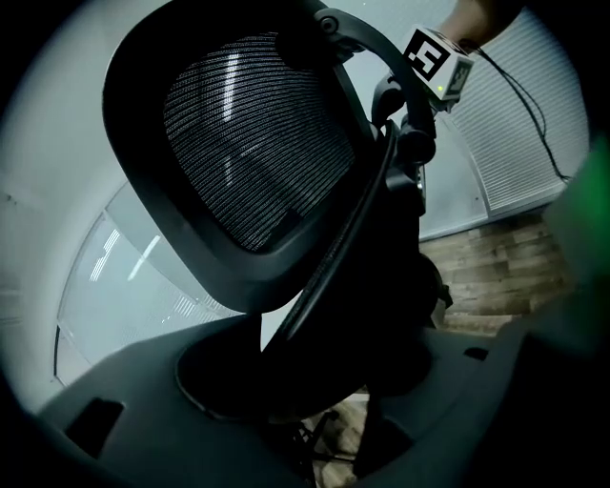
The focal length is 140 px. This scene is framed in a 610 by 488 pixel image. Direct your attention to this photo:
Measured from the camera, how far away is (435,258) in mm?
898

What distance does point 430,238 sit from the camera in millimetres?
992

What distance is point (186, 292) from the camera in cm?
83.3

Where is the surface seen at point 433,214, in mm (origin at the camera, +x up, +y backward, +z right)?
(216, -858, 957)

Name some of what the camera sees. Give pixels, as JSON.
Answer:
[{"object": "office chair", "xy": [256, 143]}]

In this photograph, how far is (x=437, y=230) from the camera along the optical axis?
0.910 m

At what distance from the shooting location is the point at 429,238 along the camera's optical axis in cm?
99.8

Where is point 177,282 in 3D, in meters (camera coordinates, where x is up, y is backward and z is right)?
(-0.280, -0.817, -0.916)

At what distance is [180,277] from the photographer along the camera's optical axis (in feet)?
2.732

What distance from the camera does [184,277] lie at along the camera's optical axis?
0.845m

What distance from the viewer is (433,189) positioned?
0.739 metres
